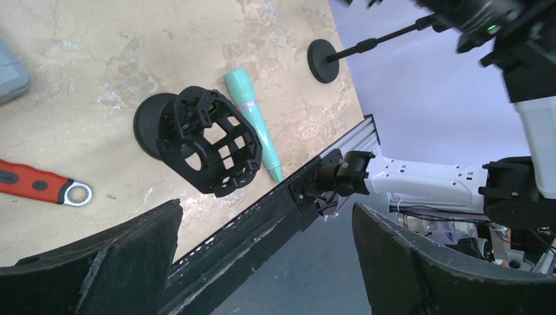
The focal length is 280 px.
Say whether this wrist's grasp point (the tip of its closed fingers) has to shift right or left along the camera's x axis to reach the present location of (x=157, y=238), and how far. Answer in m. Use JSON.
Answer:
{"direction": "left", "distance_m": 0.043}

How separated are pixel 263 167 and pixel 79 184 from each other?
1.034 ft

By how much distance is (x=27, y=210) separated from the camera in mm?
338

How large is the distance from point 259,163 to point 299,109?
0.42 meters

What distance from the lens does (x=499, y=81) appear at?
2.029ft

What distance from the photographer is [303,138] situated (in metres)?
0.67

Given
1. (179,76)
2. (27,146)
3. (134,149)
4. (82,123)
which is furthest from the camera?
(179,76)

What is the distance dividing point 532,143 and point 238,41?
493 mm

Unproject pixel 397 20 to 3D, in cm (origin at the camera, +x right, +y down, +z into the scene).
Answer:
(28.5, -34.7, 69.6)

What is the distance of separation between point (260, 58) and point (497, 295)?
595mm

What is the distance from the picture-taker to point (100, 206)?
0.39 m

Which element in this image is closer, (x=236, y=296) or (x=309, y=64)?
(x=236, y=296)

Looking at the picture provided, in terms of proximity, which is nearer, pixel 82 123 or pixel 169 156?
pixel 169 156

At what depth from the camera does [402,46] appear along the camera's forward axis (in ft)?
2.35

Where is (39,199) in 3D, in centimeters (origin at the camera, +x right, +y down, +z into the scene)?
(-29.5, 4.8, 33.7)

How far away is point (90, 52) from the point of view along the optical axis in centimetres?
38.7

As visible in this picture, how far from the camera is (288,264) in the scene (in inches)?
23.95

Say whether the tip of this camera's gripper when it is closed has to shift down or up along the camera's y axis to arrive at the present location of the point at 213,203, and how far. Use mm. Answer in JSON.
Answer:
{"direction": "down", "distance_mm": 54}

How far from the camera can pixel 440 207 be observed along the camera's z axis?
830mm

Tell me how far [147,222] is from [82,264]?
36mm

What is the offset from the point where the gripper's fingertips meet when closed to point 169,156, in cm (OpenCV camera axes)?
(-9.1, -2.7, 9.7)

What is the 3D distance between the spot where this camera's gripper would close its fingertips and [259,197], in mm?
430

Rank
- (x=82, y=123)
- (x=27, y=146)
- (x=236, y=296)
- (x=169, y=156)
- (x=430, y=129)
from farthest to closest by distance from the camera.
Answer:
1. (x=430, y=129)
2. (x=236, y=296)
3. (x=82, y=123)
4. (x=27, y=146)
5. (x=169, y=156)

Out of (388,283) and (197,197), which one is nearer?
(388,283)

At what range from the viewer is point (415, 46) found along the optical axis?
0.70 metres

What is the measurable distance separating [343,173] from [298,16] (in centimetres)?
39.4

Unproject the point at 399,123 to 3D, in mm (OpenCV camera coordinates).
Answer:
(341, -106, 817)
